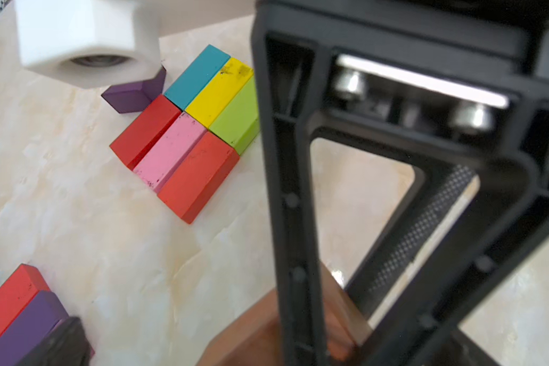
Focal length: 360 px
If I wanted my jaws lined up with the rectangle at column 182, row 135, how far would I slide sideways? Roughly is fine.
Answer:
left 0.06 metres
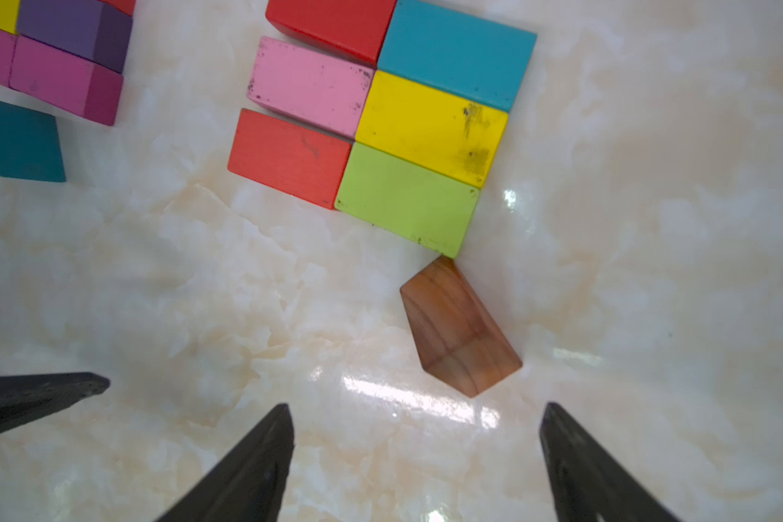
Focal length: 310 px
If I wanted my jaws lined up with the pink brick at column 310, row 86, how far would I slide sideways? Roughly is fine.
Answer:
left 0.05 metres
